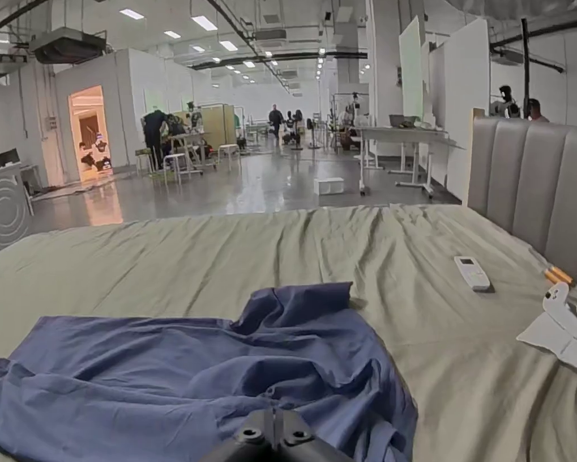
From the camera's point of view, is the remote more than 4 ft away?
nope
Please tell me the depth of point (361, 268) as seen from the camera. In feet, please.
approx. 2.2 ft
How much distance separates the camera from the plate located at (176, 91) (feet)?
plate not found
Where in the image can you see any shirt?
(189, 390)
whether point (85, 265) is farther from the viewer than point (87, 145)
nope
